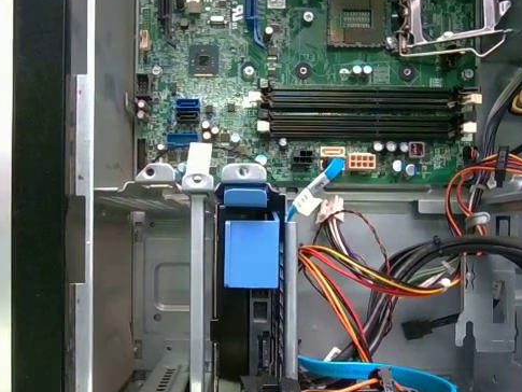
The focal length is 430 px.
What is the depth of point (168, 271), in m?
0.320
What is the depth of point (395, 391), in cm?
16.2
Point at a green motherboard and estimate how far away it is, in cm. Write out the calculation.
Position in the image: (258, 67)
Edge pixels: (137, 77), (475, 77)
Size in the image = 475 − 137 = 338 px
Real size ≈ 24.1 cm
Depth = focal length × real size ÷ size in the image = 430 × 24.1 ÷ 338 = 30.7 cm
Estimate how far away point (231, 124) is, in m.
0.304
